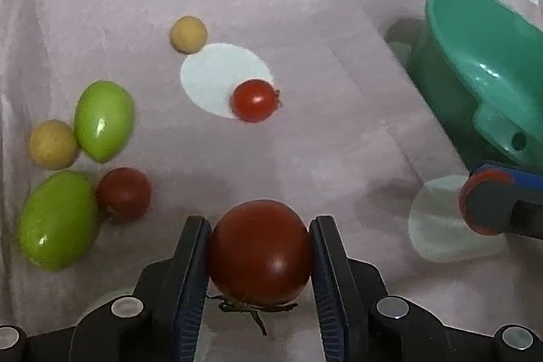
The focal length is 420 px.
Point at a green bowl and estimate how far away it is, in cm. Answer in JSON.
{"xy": [526, 56], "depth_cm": 37.6}
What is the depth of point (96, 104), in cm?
21.4
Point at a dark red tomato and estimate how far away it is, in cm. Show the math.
Position in the image: (258, 252)
Edge pixels: (212, 233), (304, 286)
Span in pixels = sqrt((304 - 212)**2 + (286 - 233)**2) = 106 px
Actual span ~ 2.8 cm
Distance = focal length * actual span / span in pixels = 420 * 2.8 / 106 = 11.1 cm
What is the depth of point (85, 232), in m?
0.175
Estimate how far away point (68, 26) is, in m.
0.265
